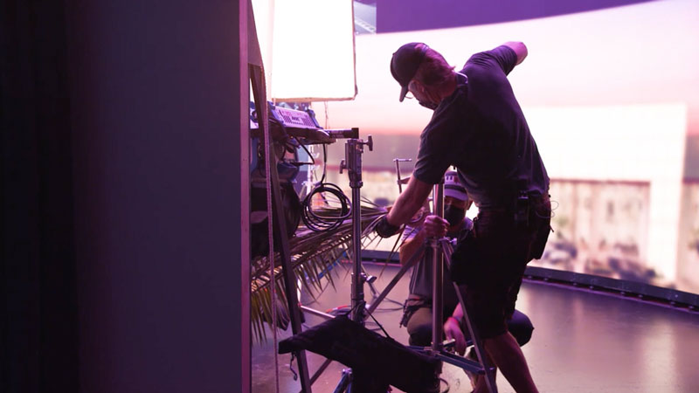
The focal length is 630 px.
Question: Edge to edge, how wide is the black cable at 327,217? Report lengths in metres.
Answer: 0.220m

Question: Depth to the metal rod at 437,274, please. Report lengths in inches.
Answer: 108.6in

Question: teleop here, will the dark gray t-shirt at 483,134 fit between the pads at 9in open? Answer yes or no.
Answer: no

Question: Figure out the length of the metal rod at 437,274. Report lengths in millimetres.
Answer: 732mm

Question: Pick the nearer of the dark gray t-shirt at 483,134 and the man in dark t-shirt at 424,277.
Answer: the dark gray t-shirt

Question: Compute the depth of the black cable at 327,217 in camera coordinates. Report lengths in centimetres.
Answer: 286.0cm

